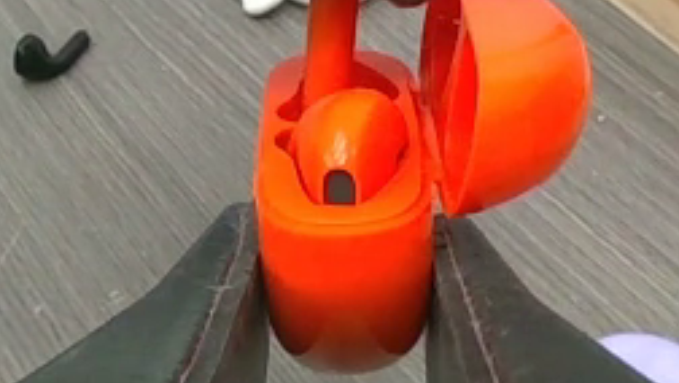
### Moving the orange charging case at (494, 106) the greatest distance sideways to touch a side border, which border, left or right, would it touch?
left

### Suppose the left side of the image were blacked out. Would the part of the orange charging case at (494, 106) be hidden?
no

